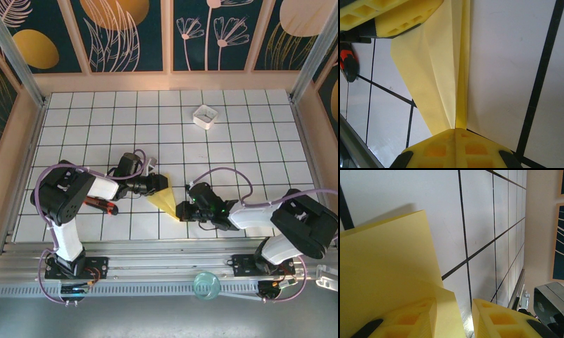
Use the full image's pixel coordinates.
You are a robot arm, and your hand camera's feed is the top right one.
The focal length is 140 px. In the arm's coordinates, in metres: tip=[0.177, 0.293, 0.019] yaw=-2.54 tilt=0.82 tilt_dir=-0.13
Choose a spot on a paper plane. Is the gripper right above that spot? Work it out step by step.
Paper plane: pixel (438, 70)
Going straight down, the gripper lands at: (463, 132)
Gap right in the picture ≈ -0.021 m
Gap up in the picture ≈ 0.049 m
Picture right, in the arm's axes = (cos(yaw), sin(yaw)) = (cos(-2.54), sin(-2.54)) = (-0.824, -0.566)
Picture up, in the arm's axes = (-sin(yaw), cos(yaw)) = (0.566, -0.824)
Move = gap right × picture right + gap up × picture up = -0.021 × (-0.824, -0.566) + 0.049 × (0.566, -0.824) = (0.045, -0.028) m
Goal = tip + move = (0.177, 0.293) + (0.045, -0.028) = (0.222, 0.265) m
Distance to move = √(0.045² + (-0.028)²) = 0.053 m
Lined up (within 0.02 m)? 0.053 ≥ 0.02, so no
